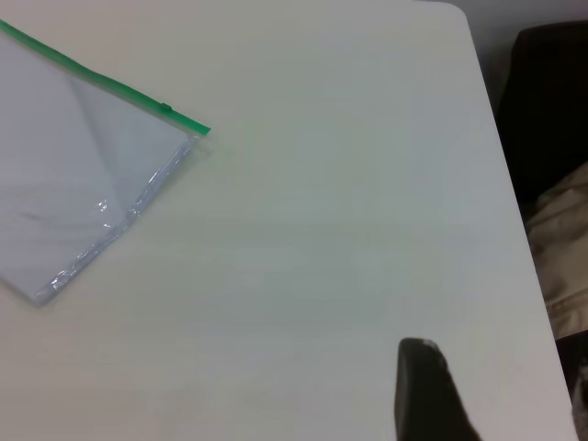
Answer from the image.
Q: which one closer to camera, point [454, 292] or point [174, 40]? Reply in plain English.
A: Of point [454, 292] and point [174, 40], the lower depth value goes to point [454, 292].
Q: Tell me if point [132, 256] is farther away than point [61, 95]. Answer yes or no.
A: No.
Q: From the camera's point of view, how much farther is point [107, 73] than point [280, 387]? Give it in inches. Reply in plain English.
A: Depth-wise, point [107, 73] exceeds point [280, 387] by 7 in.
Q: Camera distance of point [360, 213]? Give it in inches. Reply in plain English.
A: Measured from the camera, point [360, 213] is 22 in away.
